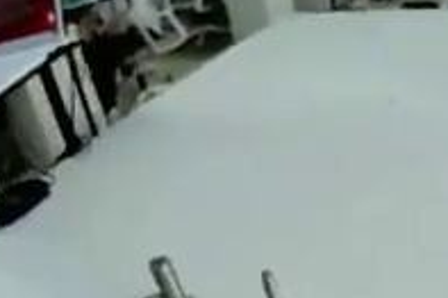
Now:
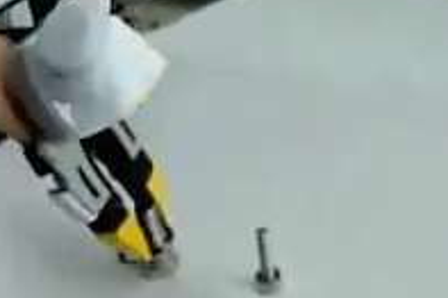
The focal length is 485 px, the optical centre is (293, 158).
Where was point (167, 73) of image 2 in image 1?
[177, 130]
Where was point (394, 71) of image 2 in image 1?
[393, 102]
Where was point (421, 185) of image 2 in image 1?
[422, 210]
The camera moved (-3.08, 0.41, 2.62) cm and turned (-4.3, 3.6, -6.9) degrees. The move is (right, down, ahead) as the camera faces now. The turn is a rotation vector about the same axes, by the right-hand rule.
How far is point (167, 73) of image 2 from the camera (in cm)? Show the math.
In image 1: (177, 130)
Lens distortion: too large to triangulate
Depth ≈ 73.9 cm
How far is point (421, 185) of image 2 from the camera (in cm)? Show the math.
In image 1: (422, 210)
Lens distortion: small
Without the rotation = (422, 210) rotated by (4.3, -3.6, 6.9) degrees = (384, 186)
Disparity in x = 384 - 421 = -37 px
Pixels from centre = 384 - 293 = 91 px
Depth = (focal length * move right - pixels from centre * move ahead) / disparity = (485 * (-3.08) - 91 * 2.62) / (-37) = (-1493.8 - 238.42) / (-37) = -1732.22 / (-37) = 46.8 cm
